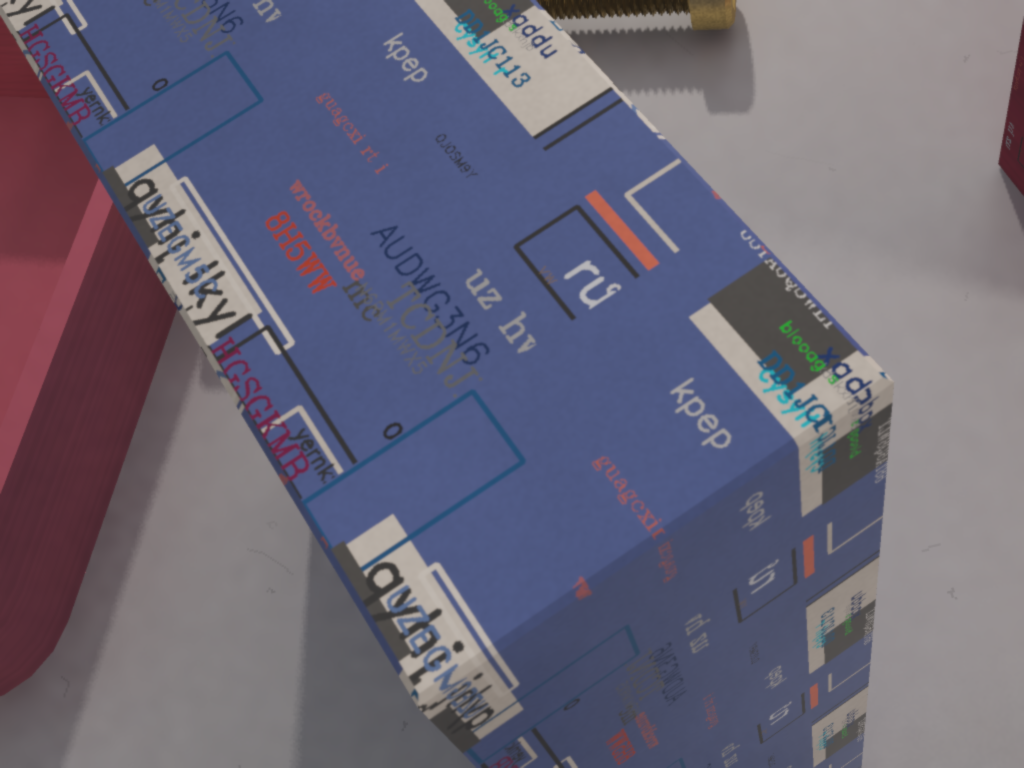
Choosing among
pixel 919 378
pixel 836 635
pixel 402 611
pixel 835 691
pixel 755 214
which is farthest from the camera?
pixel 755 214

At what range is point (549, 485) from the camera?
142mm

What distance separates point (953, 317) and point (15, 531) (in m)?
0.247

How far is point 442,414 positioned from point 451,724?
0.105 ft

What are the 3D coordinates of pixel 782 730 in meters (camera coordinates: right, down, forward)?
(0.043, 0.056, 0.225)

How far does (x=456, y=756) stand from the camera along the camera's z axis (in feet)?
1.118

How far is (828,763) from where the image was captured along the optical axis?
0.267m

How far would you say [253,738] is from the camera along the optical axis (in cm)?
35.3

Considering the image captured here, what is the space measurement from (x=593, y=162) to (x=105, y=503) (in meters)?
0.269

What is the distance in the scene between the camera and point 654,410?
0.470ft

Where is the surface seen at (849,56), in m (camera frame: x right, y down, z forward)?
(0.100, -0.097, 0.415)

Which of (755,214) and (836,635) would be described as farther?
(755,214)

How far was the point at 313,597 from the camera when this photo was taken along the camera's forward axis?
368 millimetres

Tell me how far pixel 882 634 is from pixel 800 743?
10.2cm

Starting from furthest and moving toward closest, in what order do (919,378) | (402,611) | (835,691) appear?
1. (919,378)
2. (835,691)
3. (402,611)

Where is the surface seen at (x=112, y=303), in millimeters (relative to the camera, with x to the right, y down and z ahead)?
(-110, -22, 386)

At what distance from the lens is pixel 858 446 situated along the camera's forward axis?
0.148m

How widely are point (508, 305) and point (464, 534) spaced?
0.088 feet

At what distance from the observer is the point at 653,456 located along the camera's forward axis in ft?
0.462

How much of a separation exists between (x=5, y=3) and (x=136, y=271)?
0.688 ft

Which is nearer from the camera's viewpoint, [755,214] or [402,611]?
[402,611]

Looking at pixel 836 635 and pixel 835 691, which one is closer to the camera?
pixel 836 635

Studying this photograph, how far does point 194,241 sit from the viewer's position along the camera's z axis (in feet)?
0.542
